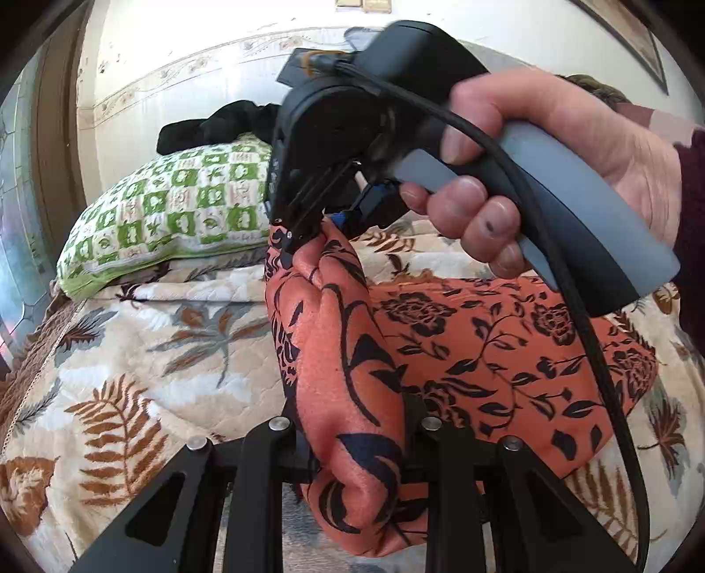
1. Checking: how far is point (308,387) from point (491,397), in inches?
Roughly 6.4 in in a straight line.
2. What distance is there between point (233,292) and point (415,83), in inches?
Around 11.8 in, point to point.
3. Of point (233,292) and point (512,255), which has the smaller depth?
Point (512,255), I think.
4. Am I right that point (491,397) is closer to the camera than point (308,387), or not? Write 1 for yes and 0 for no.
0
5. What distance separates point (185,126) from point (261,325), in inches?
Somewhere around 17.1 in.
